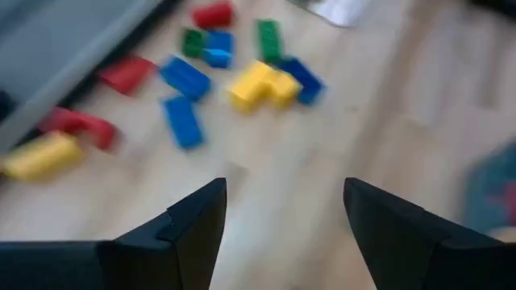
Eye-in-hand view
Suppose someone rolled the blue block at 190,81 directly at the yellow oblong block at 42,158. Would it head toward the left or right of the photo?
Left.

Counting objects from the left edge of the photo, would the red wedge-like block at 126,73 be counted before the yellow oblong block at 42,158?
No.

If a pan meant to centre the red wedge-like block at 126,73 went the right way but far too far, which edge of the view would the red wedge-like block at 126,73 drift toward, right or left?
Right.

